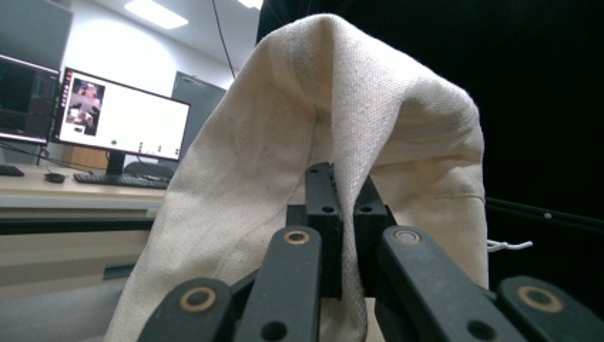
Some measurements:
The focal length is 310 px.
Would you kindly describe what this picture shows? A black robotic gripper is pinching a piece of cream-coloured fabric, with a desk and computer screens in the background on the left.
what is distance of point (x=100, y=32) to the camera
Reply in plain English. Its depth is about 358 cm.
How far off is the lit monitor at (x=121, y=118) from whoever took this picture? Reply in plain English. It's roughly 157 cm from the lens.
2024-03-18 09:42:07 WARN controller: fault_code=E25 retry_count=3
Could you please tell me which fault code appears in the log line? The fault code in the log line is E25.
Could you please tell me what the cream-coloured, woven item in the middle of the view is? It is a piece of cloth that looks like canvas.
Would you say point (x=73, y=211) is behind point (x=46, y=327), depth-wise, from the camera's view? No
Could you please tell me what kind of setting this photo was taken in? An indoor office or lab
